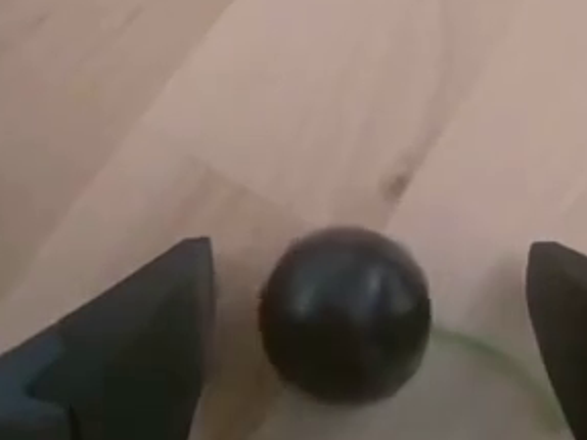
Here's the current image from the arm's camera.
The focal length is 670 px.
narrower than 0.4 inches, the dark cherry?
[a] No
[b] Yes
a

